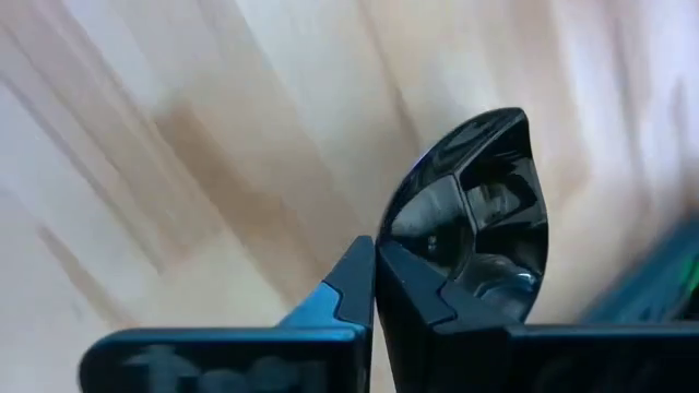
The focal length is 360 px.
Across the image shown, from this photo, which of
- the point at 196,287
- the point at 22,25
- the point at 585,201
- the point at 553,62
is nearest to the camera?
the point at 22,25

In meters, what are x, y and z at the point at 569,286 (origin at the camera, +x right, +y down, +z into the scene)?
(0.131, 0.055, 0.209)

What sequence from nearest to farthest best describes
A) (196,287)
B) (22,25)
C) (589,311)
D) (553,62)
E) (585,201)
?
(22,25), (196,287), (553,62), (585,201), (589,311)

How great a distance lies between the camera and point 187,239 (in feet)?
0.41

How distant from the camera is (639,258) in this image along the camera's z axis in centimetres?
23.0

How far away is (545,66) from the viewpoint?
170 mm

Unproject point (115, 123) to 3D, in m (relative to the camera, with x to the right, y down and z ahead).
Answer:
(-0.073, -0.022, 0.111)

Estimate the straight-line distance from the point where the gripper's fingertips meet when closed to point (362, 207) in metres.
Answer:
0.04

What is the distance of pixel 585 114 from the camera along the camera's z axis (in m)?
0.19

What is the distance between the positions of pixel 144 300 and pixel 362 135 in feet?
0.33

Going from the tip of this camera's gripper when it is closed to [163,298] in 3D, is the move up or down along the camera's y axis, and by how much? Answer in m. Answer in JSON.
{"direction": "down", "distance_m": 0.019}

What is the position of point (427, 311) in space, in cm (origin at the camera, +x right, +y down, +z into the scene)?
(1.4, 2.1, 6.4)

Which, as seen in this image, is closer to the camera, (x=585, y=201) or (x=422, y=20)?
(x=422, y=20)

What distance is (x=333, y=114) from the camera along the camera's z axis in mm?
136

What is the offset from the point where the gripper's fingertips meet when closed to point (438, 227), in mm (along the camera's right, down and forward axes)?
(21, -7, 17)

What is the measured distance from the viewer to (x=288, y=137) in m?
0.13

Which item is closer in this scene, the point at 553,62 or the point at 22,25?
the point at 22,25

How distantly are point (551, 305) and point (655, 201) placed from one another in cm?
10.0

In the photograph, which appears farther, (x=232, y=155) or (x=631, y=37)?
(x=631, y=37)

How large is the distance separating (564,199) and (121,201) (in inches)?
8.14

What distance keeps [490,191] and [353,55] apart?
7.3 centimetres

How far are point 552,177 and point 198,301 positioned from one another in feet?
0.59

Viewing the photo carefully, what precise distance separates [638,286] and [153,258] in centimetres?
27.1

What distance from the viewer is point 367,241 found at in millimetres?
100

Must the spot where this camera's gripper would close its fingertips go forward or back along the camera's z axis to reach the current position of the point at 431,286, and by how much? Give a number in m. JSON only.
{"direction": "back", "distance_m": 0.036}

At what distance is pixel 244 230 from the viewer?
0.13 metres

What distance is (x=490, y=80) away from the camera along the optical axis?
0.16m
